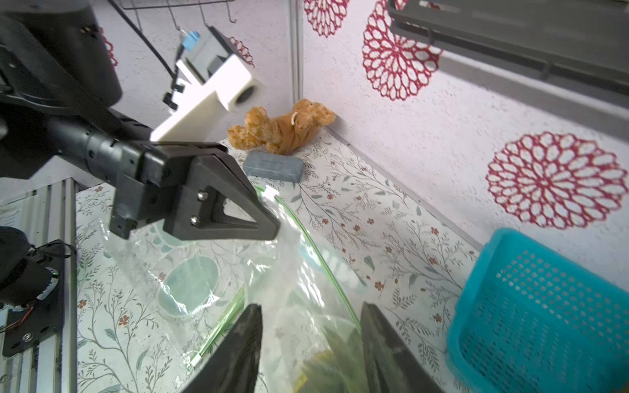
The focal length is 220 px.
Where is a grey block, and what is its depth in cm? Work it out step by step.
Pixel: (267, 165)
Endpoints: (244, 161), (302, 171)
Span in pixels = √((302 − 244)² + (171 − 161)²) = 59 px
Real span ≈ 16.4 cm
Distance from the camera = focal length × real span / span in pixels = 220 × 16.4 / 59 = 61.2 cm
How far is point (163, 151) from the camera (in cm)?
15.7
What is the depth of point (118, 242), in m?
0.479
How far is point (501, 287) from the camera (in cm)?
43.0
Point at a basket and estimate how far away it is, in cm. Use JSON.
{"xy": [538, 333], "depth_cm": 38.1}
